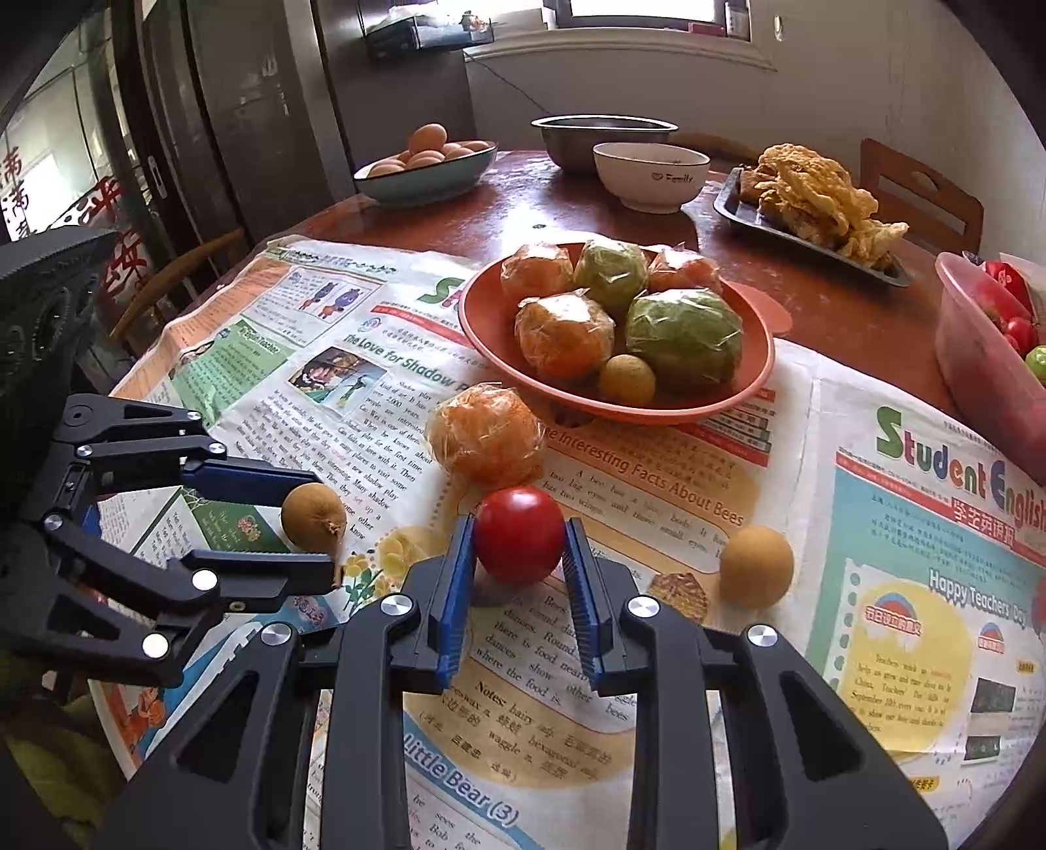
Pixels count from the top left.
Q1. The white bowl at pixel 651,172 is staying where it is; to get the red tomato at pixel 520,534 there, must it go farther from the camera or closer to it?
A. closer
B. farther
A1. B. farther

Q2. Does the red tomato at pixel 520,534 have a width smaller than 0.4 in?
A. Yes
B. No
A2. B. No

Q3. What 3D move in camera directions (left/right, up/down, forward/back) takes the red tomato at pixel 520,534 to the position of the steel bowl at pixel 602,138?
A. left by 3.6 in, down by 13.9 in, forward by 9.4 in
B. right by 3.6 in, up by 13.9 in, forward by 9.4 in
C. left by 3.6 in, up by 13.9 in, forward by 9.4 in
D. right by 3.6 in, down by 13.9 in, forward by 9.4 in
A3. B. right by 3.6 in, up by 13.9 in, forward by 9.4 in

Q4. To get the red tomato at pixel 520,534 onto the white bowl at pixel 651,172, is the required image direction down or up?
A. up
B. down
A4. A. up

